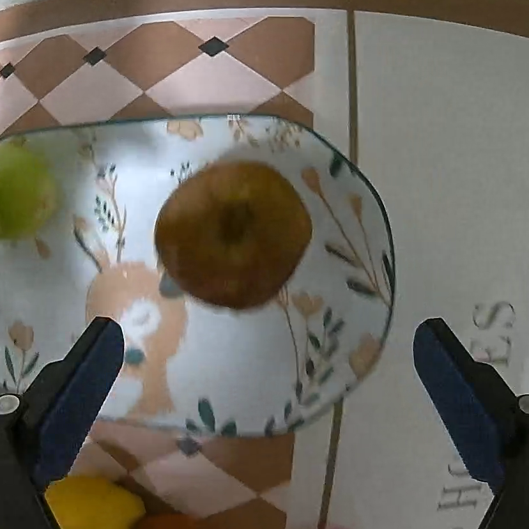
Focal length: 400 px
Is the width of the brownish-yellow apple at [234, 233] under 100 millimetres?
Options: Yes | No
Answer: Yes
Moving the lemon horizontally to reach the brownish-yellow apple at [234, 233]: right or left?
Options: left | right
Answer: right
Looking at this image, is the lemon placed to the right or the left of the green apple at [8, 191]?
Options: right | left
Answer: right
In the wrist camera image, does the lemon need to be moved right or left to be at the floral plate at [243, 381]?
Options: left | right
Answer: right
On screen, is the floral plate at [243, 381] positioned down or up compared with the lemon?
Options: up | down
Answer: up
